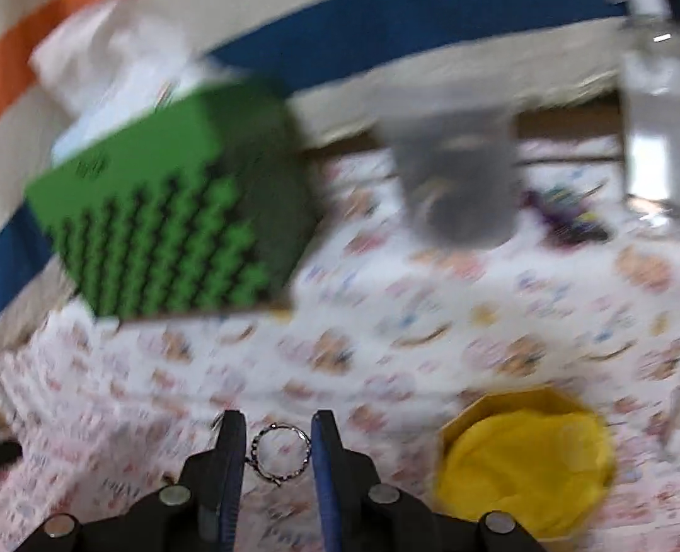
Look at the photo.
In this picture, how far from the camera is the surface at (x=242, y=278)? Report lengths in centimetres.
Its depth is about 22.2 centimetres.
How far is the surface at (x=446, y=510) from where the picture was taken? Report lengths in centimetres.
I'd say 18.0 centimetres.
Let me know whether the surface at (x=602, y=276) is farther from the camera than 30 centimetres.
No
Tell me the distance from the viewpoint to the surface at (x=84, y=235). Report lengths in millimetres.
225 millimetres.
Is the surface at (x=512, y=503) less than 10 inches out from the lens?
Yes
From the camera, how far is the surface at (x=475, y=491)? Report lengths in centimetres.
The surface at (x=475, y=491) sits about 20.0 centimetres away.
